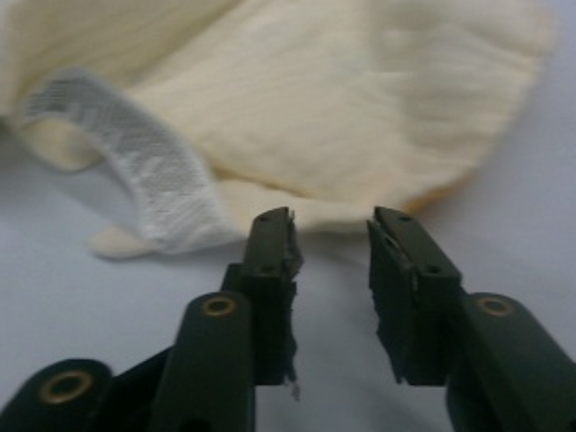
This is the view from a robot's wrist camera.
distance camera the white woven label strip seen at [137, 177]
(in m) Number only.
0.145
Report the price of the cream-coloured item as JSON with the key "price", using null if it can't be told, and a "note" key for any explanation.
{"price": null, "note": "The price can't be told from the photo."}
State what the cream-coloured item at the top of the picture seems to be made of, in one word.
Fabric
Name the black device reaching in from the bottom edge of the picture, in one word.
Gripper
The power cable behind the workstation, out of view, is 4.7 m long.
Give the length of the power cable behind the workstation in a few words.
4.7 m long
